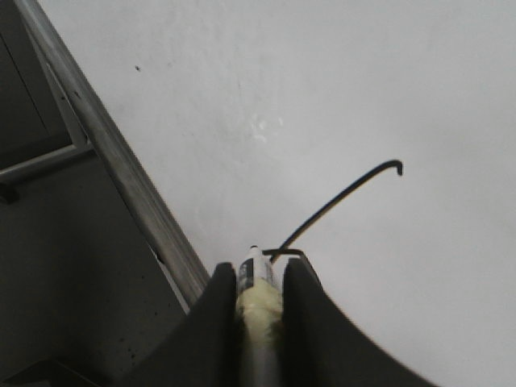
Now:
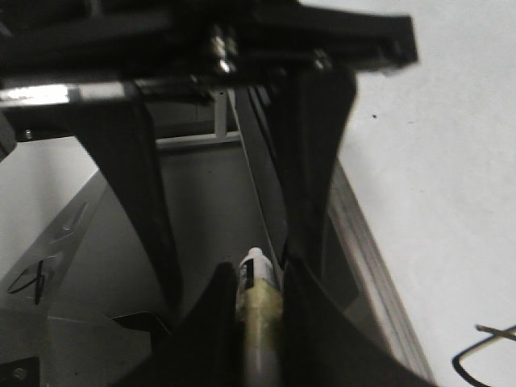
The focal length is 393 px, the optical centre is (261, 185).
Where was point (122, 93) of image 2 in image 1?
out of view
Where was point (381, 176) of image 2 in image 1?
[156, 129]
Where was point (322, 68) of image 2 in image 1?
out of view
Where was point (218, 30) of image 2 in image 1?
moved
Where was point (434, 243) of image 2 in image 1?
[212, 180]
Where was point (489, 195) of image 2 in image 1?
[247, 116]
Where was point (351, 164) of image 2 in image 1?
[127, 124]
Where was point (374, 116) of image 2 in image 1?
[137, 68]
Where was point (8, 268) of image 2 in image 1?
out of view
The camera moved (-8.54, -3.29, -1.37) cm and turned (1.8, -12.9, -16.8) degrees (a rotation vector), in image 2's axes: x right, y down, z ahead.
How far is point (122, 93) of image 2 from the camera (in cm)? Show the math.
In image 1: out of view, so can't triangulate
Estimated depth ≈ 12.2 cm
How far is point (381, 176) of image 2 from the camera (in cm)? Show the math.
In image 1: (156, 129)
Lens distortion: small
Corrected for the turn = (156, 129) rotated by (-1.8, 12.9, 16.8) degrees = (264, 129)
Shift in x = 264 - 381 = -117 px
Pixels from centre = 264 - 261 = 3 px
Depth = (focal length · move right - pixels from centre · move ahead) / shift = (393 · (-8.54) - 3 · (-1.37)) / (-117) = (-3356.22 - (-4.11)) / (-117) = -3352.11 / (-117) = 28.7 cm
